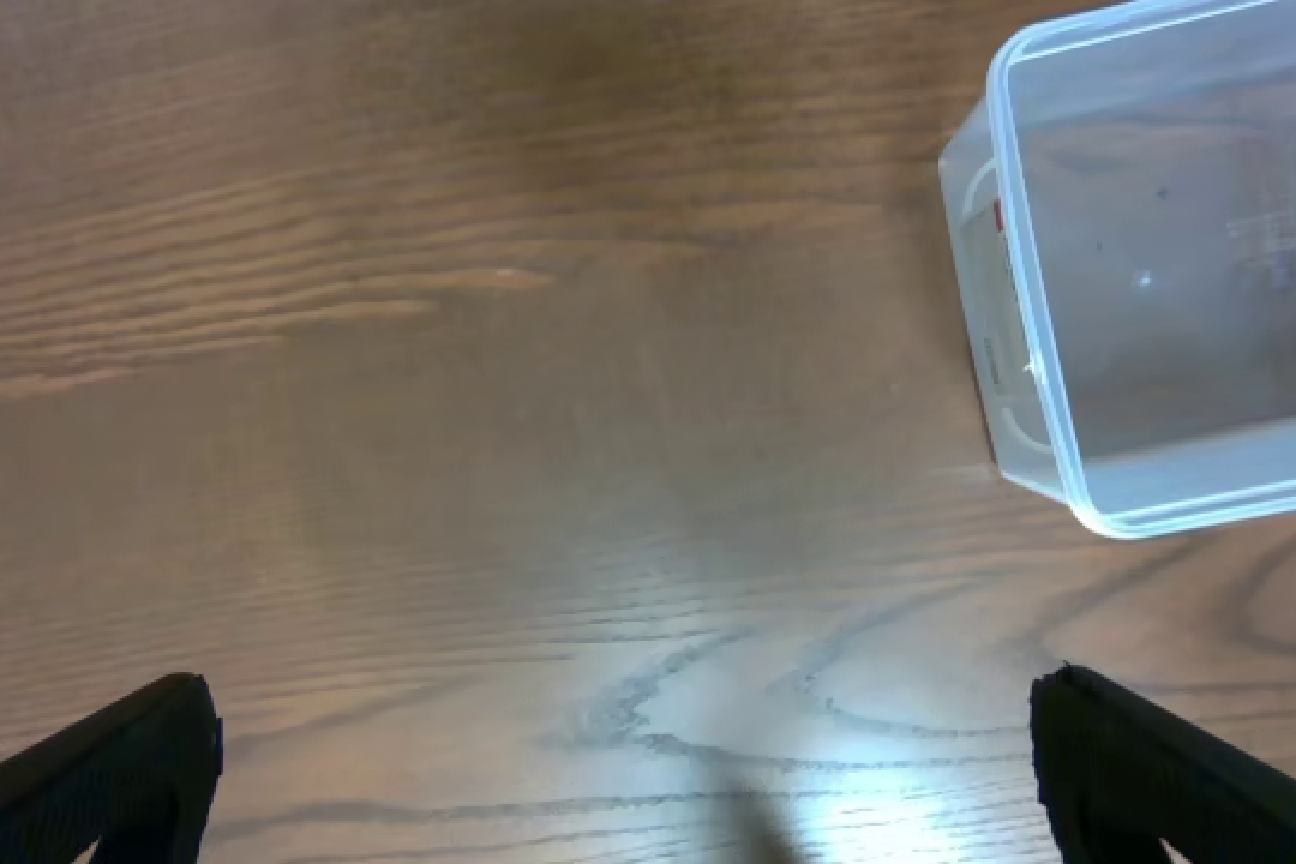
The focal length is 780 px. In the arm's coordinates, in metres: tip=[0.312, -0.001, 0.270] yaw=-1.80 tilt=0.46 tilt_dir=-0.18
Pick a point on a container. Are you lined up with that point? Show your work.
Container: pixel (1182, 159)
Where the gripper would land: (668, 504)
Error right in the picture ≈ 0.241 m
Error up in the picture ≈ 0.165 m
Picture right, in the arm's axes = (cos(yaw), sin(yaw)) = (cos(-1.80), sin(-1.80)) = (-0.227, -0.974)
Picture up, in the arm's axes = (-sin(yaw), cos(yaw)) = (0.974, -0.227)
Move = error right * picture right + error up * picture up = 0.241 * (-0.227, -0.974) + 0.165 * (0.974, -0.227) = (0.106, -0.272) m
Goal = tip + move = (0.312, -0.001) + (0.106, -0.272) = (0.418, -0.273) m
Distance to move = sqrt(0.106^2 + (-0.272)^2) = 0.292 m
Lined up (within 0.02 m)? 0.292 >= 0.02, so no
